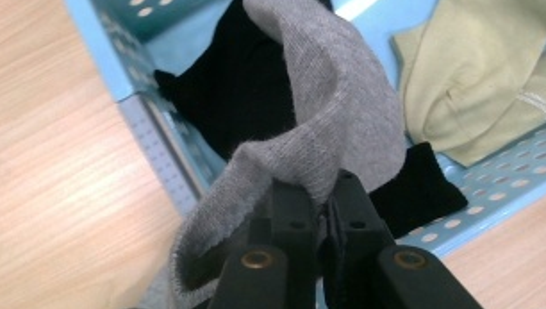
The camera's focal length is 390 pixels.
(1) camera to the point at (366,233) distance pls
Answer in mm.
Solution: The camera is separated from the point at (366,233) by 78 millimeters.
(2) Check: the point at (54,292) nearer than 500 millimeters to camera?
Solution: Yes.
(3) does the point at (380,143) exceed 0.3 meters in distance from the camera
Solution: No.
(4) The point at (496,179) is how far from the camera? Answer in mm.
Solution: Looking through the camera, the point at (496,179) is about 232 millimeters away.
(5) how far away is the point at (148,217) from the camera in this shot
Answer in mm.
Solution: The camera is separated from the point at (148,217) by 264 millimeters.
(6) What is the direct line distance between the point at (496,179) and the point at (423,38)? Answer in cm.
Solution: The Euclidean distance from the point at (496,179) to the point at (423,38) measures 10.8 centimeters.
